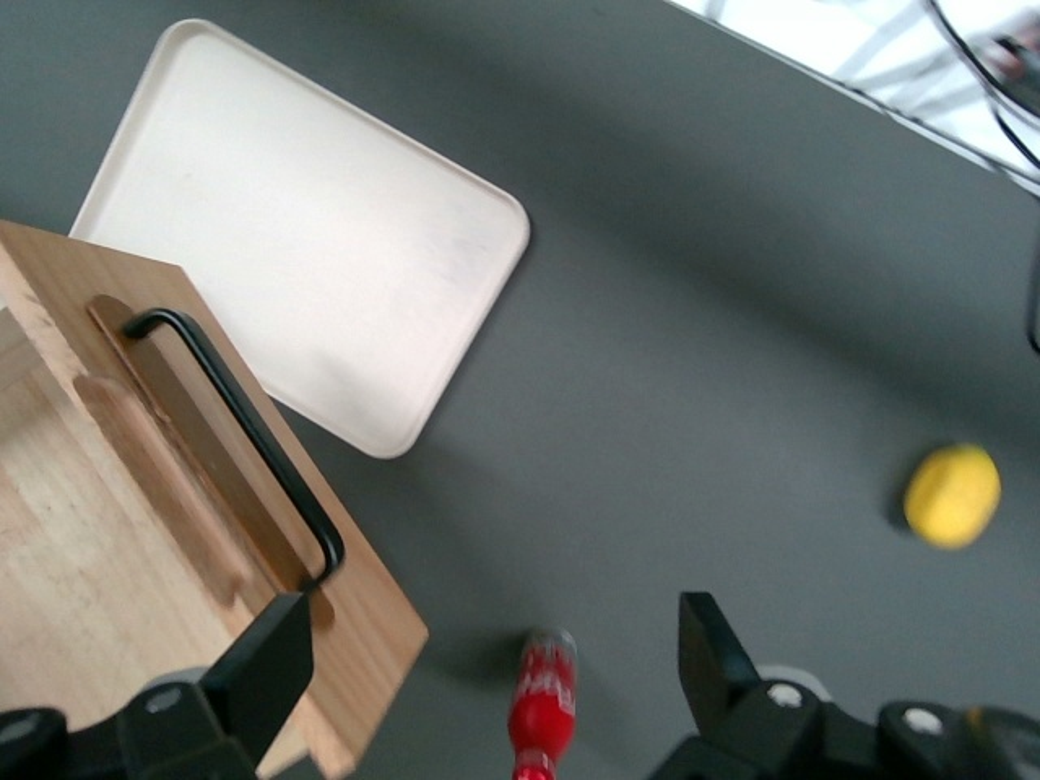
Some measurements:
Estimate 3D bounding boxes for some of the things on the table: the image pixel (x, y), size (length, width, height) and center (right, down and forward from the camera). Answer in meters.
1. yellow lemon: [953, 496]; [0.087, 0.056, 0.051]; [0.365, 0.088, 0.527] m

